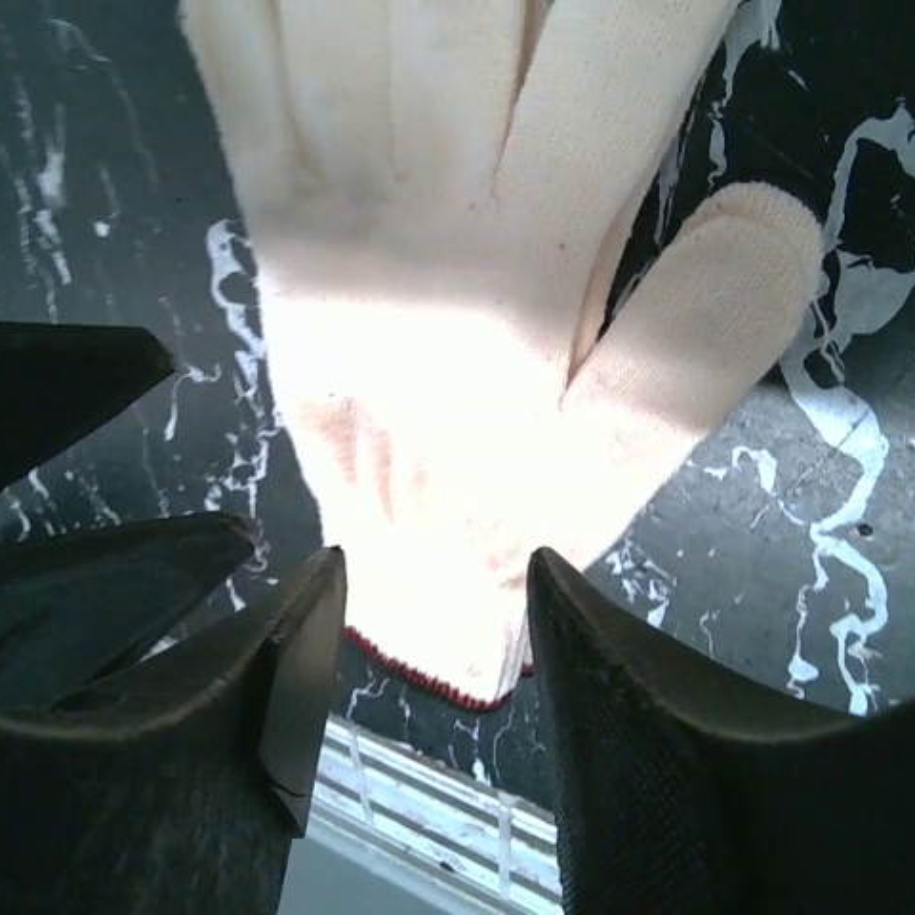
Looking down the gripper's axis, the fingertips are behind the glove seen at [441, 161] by 8.4 centimeters.
